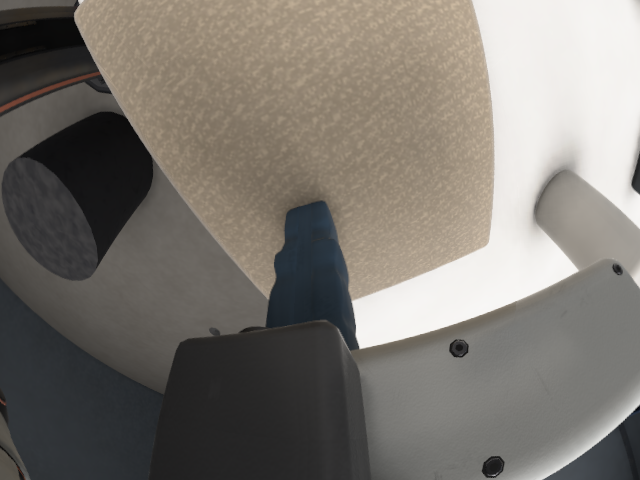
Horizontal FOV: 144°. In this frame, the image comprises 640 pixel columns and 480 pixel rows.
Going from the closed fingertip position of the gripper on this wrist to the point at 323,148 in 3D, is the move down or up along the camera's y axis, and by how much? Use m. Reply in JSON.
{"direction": "up", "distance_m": 0.032}

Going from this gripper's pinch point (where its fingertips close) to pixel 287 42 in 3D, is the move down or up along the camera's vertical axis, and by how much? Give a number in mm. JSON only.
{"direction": "up", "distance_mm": 69}

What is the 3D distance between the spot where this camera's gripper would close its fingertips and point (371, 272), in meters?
0.062

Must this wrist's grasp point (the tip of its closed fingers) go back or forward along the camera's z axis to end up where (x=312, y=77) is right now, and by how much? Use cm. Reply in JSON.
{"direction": "back", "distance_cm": 4.5}

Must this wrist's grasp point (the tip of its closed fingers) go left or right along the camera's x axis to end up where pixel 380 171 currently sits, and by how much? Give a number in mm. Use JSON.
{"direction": "right", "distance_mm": 34}

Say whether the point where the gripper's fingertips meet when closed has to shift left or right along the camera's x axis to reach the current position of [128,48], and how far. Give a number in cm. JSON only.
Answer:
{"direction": "left", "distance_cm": 8.0}

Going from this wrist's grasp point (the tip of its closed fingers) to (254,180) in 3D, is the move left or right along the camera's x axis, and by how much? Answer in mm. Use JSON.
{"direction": "left", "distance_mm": 29}

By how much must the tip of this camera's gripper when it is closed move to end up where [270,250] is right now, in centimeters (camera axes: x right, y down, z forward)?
(-2.6, 1.7, 1.2)

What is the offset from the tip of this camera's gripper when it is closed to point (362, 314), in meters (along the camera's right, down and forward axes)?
(0.043, 0.081, 0.094)

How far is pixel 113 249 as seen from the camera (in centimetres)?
113.1

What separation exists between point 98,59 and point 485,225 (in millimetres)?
252

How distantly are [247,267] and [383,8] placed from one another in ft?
0.517

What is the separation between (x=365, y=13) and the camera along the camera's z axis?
0.074 meters

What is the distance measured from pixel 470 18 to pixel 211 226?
6.85 inches

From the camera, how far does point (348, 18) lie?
7.5 cm

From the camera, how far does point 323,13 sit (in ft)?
0.241

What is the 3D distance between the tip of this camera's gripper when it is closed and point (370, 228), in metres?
0.035

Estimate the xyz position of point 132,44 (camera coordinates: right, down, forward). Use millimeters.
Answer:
(-81, -84, 65)

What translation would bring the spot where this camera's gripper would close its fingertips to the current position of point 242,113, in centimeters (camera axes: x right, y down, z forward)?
(-3.0, -4.4, -3.9)

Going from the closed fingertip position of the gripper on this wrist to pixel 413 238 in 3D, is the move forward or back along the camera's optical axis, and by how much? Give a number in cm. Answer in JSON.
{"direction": "forward", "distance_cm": 2.0}
